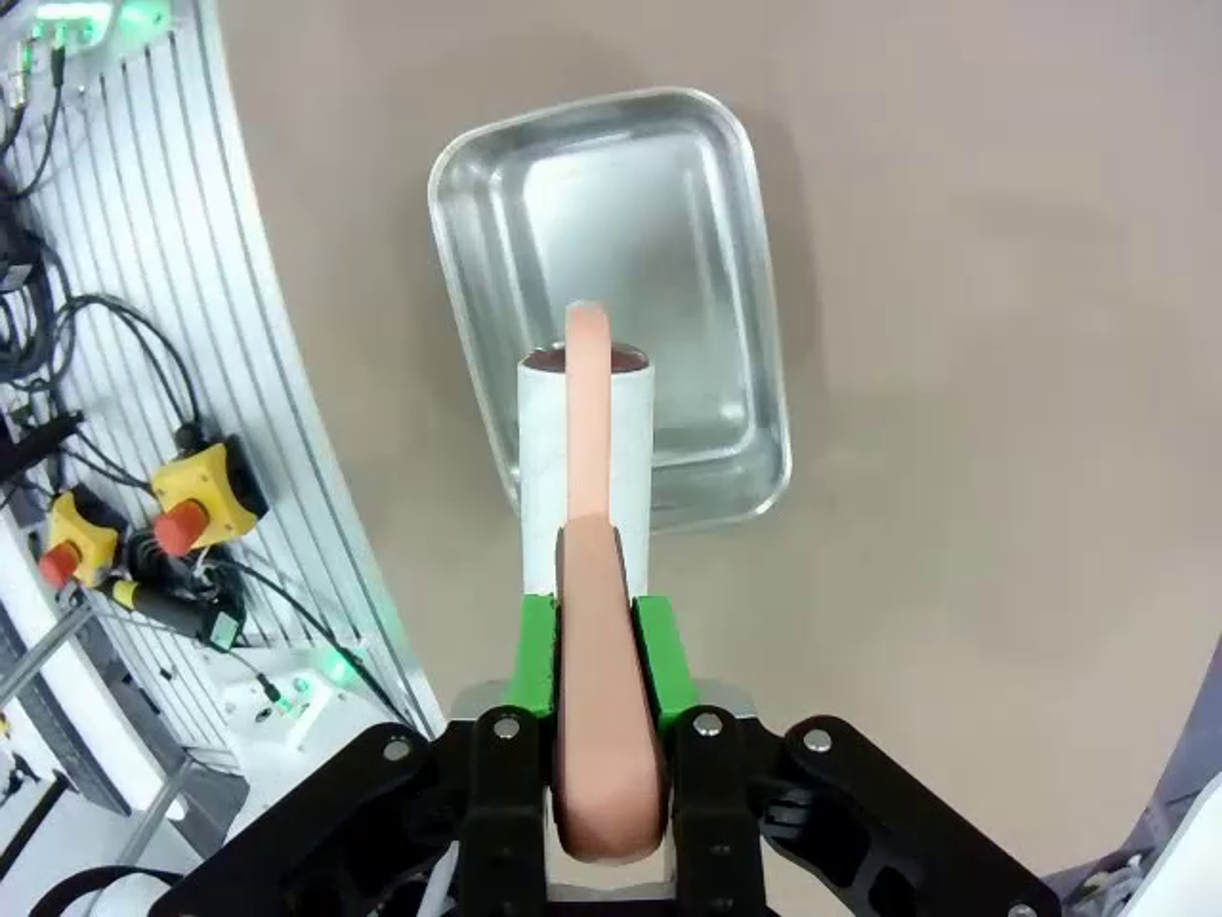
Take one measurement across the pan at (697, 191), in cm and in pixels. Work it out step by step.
Physical size: about 12.8 cm
Edge pixels: (460, 342), (773, 292)
Size in pixels = sqrt((773 - 460)^2 + (342 - 292)^2) = 317 px
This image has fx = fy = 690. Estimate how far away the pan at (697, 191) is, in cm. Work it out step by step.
Distance from the camera = focal length * physical size / size in pixels = 690 * 12.8 / 317 = 27.9 cm
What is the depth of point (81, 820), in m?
0.872
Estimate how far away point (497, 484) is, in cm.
37.1
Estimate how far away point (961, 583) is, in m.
0.370
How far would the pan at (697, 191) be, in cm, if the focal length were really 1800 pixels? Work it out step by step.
Distance from the camera = focal length * physical size / size in pixels = 1800 * 12.8 / 317 = 72.7 cm
